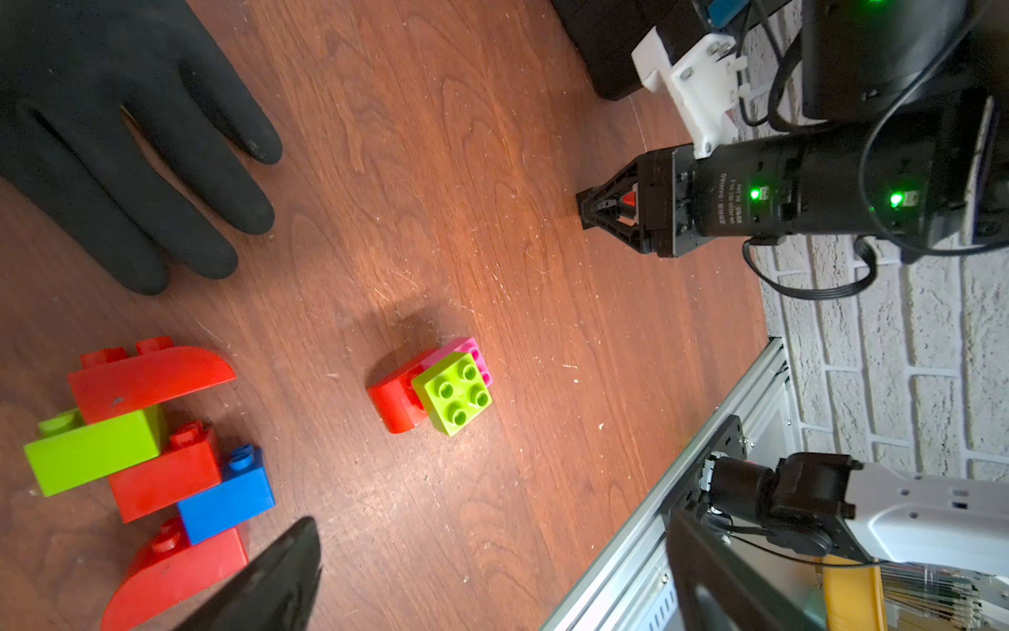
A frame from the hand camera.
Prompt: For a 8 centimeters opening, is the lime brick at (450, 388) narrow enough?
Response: Yes

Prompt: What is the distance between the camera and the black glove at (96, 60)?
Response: 0.139 meters

